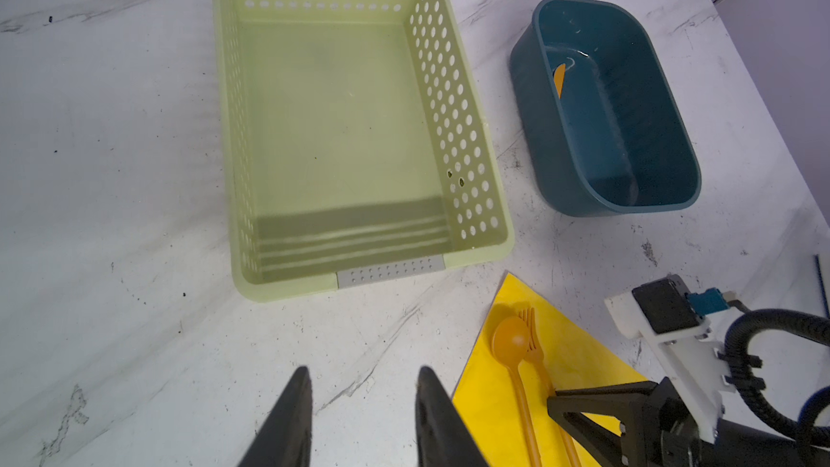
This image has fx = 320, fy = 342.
Straight-line range from the fingertips to the green basket at (477, 169): 9.0 inches.
